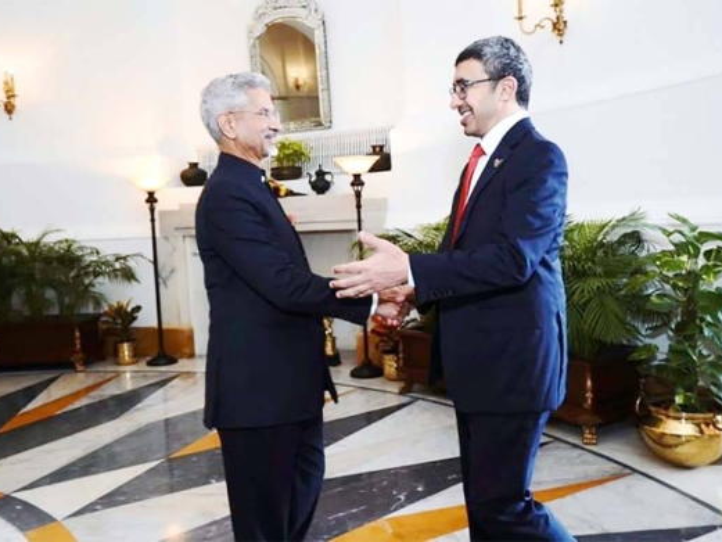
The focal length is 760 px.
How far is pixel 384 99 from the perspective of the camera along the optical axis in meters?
6.06

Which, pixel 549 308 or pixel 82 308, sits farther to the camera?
pixel 82 308

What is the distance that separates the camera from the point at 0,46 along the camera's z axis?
6.32 metres

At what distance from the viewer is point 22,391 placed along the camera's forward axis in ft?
17.7

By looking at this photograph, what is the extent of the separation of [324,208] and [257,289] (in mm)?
3827

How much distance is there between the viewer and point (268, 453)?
6.36 feet

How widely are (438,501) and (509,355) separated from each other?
4.71 feet

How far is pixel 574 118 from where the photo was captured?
4.29 m

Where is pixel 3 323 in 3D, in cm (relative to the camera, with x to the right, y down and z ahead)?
(-276, 41, 582)

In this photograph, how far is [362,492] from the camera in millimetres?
3194

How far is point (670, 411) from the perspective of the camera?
10.9 ft

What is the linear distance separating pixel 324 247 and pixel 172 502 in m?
3.47

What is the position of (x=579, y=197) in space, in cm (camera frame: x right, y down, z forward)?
(124, -42, 431)

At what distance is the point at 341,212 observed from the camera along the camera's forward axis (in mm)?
5643

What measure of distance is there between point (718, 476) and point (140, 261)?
4813 millimetres

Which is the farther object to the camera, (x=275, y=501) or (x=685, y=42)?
(x=685, y=42)

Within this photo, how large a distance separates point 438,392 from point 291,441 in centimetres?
293

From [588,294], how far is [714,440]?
0.81 meters

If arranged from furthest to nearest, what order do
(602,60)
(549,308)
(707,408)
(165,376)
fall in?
(165,376), (602,60), (707,408), (549,308)

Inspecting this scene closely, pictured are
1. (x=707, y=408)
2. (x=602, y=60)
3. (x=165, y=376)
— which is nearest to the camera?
(x=707, y=408)

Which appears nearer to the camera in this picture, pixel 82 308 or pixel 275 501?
pixel 275 501

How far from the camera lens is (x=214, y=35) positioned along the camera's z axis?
6.46m

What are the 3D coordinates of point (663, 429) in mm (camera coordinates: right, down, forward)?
(1294, 677, 3256)
